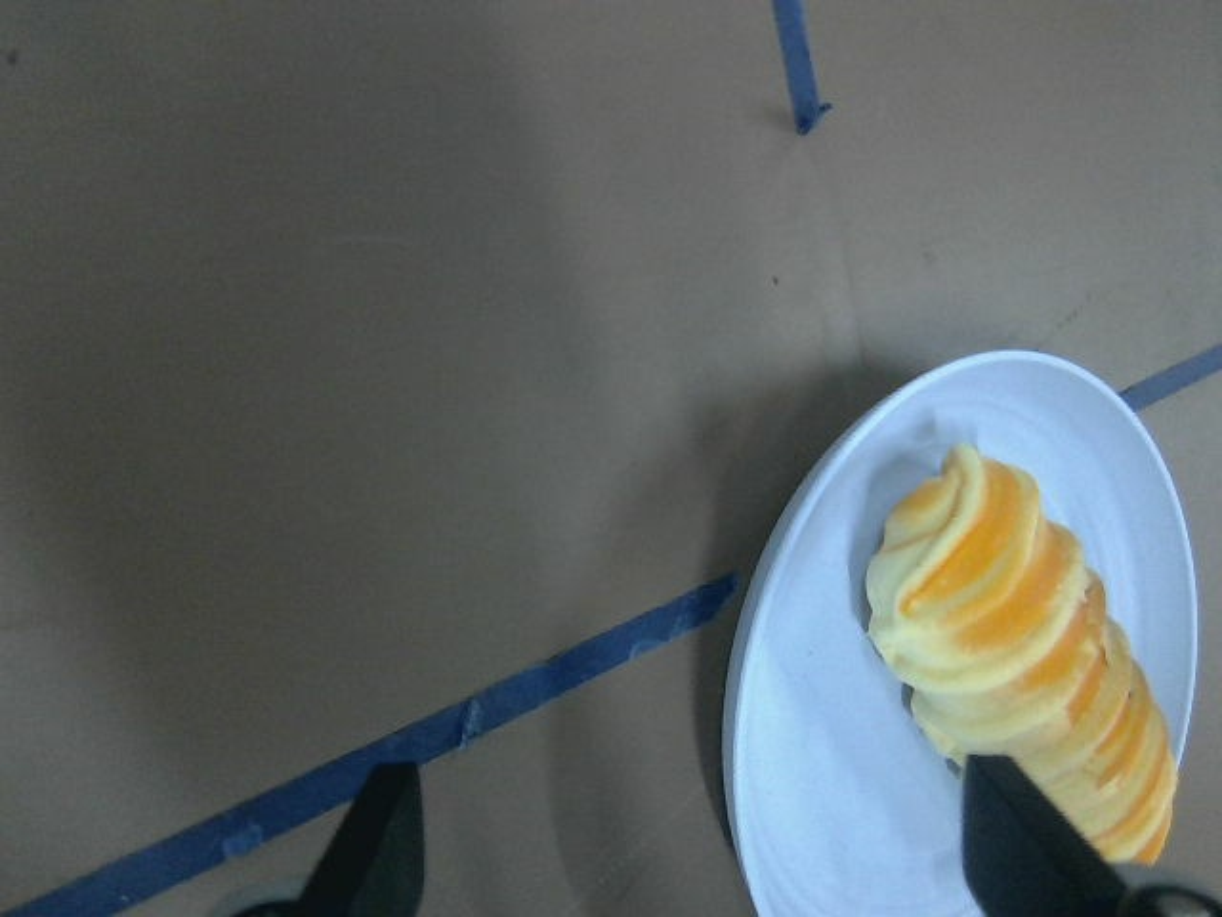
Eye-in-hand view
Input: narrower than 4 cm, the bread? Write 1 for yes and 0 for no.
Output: 0
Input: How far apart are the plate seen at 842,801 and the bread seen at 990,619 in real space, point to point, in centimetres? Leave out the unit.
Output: 7.4
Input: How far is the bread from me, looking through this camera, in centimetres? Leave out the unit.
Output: 22.7
